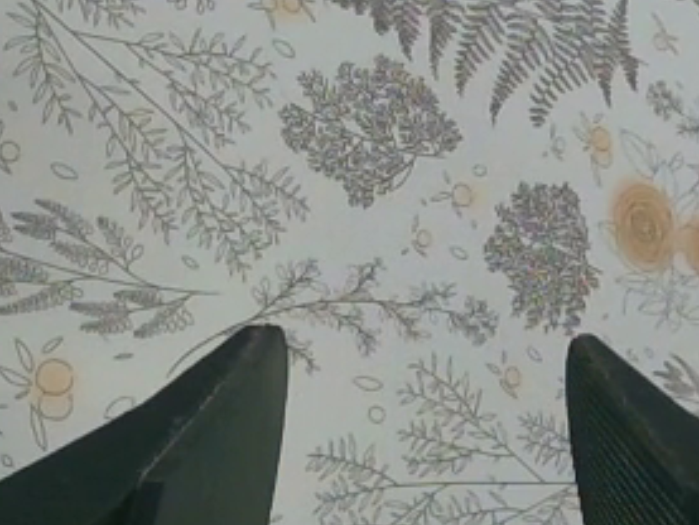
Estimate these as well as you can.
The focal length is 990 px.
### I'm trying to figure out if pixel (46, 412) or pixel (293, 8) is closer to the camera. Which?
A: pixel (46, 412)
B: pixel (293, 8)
A

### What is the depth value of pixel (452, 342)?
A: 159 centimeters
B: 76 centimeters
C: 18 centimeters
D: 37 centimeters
D

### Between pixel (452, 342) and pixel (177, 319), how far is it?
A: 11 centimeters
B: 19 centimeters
A

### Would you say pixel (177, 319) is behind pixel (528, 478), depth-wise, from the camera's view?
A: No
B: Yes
A

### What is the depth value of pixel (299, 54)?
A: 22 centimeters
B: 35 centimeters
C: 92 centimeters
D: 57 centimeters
B

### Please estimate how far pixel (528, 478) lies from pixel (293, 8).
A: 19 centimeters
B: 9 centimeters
A

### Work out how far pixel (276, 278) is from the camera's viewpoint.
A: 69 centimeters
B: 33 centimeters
B

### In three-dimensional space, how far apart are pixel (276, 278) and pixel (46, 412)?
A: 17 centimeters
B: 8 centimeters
B

